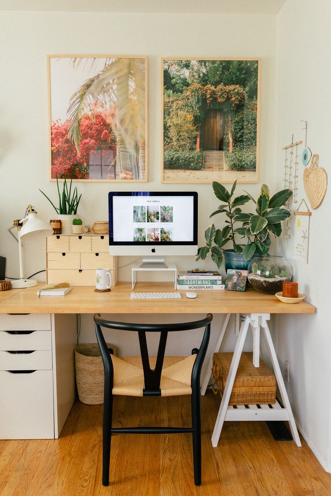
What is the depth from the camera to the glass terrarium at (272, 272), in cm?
215.4
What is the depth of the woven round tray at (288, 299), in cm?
194.0
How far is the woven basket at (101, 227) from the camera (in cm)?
239.1
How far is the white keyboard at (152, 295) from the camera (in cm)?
207.4
